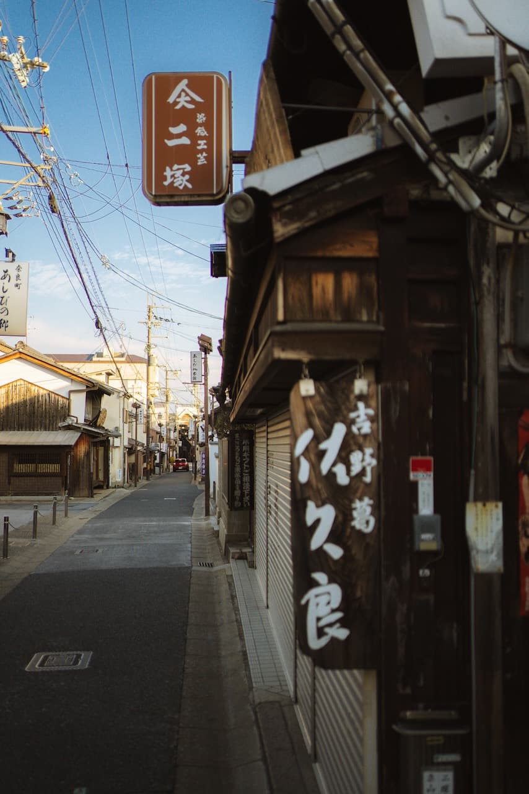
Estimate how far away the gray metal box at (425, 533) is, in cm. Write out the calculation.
Edges: (426, 514), (426, 552)
Real size ~ 25.8 cm
Apparent size = 552 - 514 = 38 px
Focal length ~ 620 px
Depth = focal length * real size / apparent size = 620 * 25.8 / 38 = 420.9 cm
